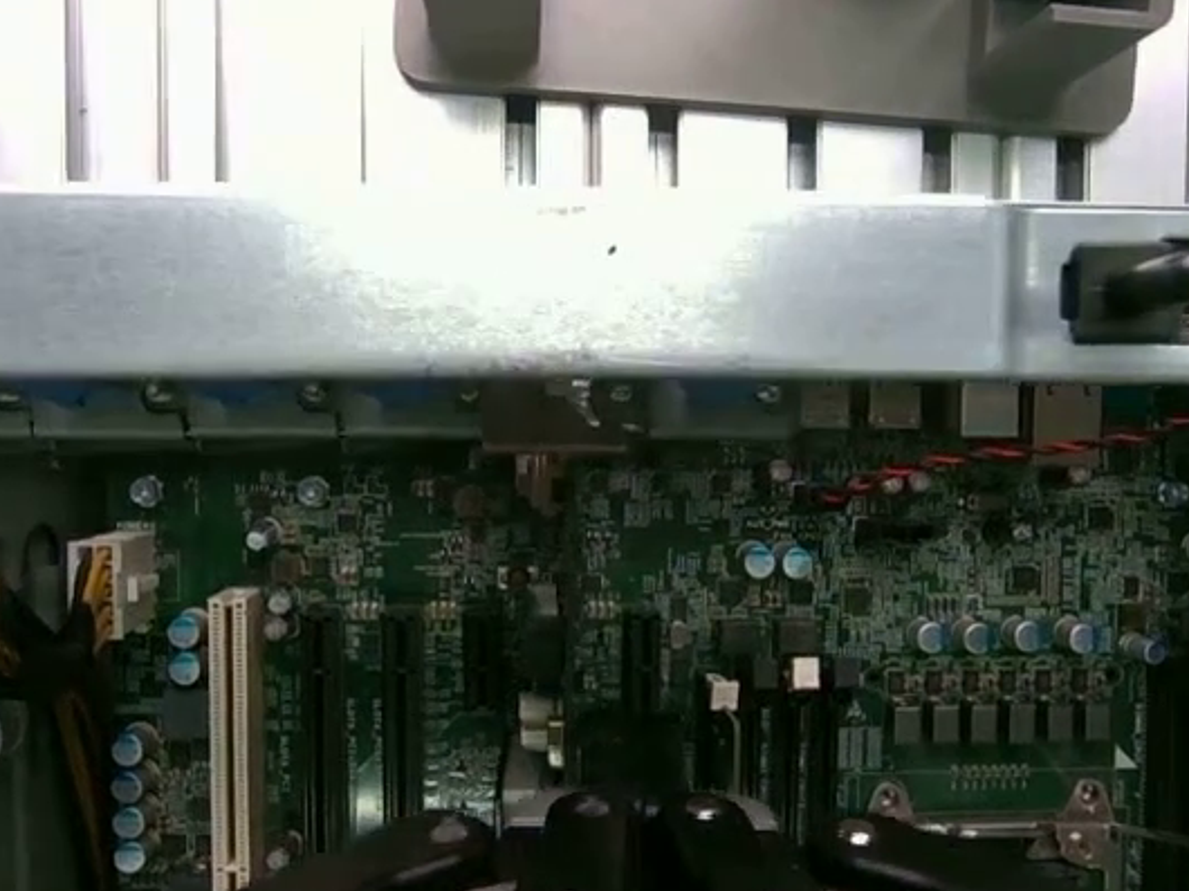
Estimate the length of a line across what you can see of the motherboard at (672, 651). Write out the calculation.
Real size ≈ 27.6 cm
Opposite edges: (117, 664), (1164, 640)
Size in the image = sqrt((1164 - 117)^2 + (664 - 640)^2) = 1047 px
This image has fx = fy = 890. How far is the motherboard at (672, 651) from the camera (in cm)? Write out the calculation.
Distance = focal length * real size / size in the image = 890 * 27.6 / 1047 = 23.5 cm
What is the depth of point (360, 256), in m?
0.08
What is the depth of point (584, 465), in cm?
22.7
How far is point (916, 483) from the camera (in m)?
0.22
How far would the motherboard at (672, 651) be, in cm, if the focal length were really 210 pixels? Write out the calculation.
Distance = focal length * real size / size in the image = 210 * 27.6 / 1047 = 5.5 cm
